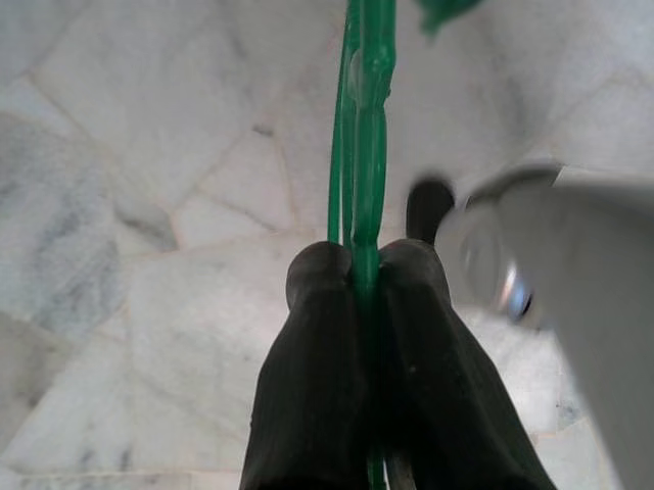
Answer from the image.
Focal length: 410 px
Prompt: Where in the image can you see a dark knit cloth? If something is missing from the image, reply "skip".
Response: skip

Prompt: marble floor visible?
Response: Yes.

